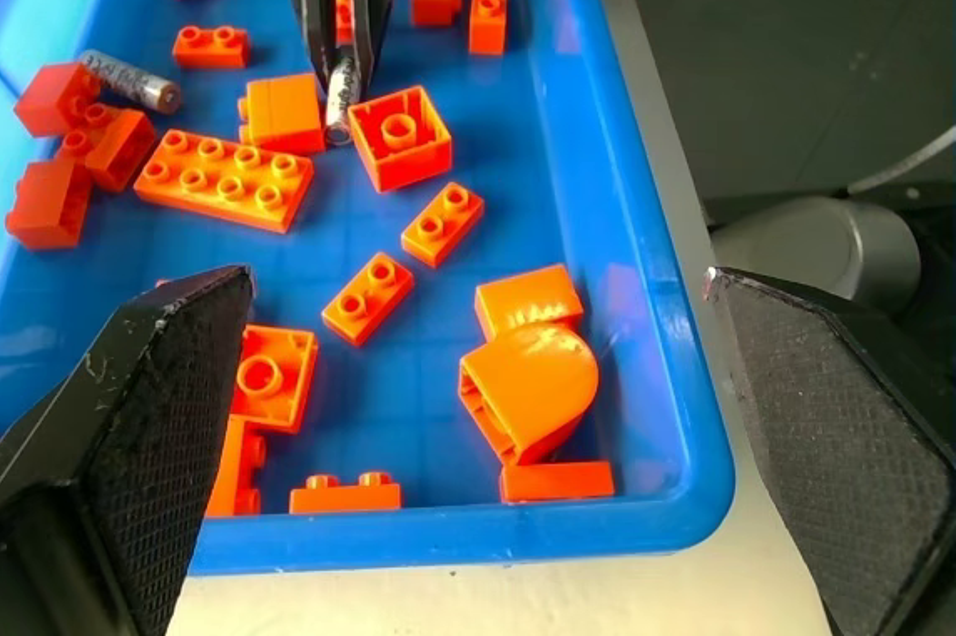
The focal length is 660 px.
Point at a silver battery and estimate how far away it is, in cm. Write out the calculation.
Pixel: (141, 85)
Edges: (82, 63), (179, 103)
Span in the image = sqrt((179 - 82)^2 + (103 - 63)^2) = 105 px
Actual span: about 4.4 cm
Depth = focal length * actual span / span in the image = 660 * 4.4 / 105 = 27.7 cm
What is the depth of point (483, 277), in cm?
22.4
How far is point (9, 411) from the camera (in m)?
0.200
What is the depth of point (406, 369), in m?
0.207
